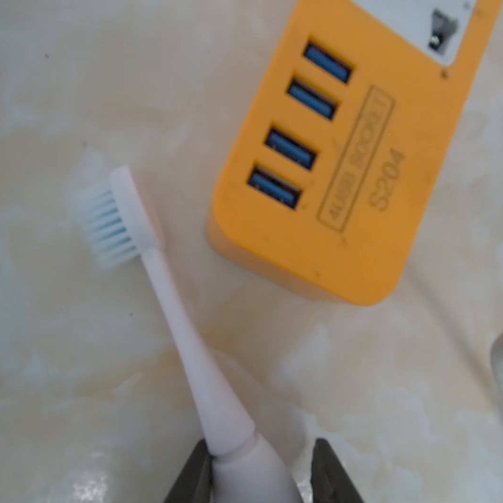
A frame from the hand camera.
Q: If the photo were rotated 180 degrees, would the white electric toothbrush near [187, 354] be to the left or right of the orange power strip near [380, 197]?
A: right
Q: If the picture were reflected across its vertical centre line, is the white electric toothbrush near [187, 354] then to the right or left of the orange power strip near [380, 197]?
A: right
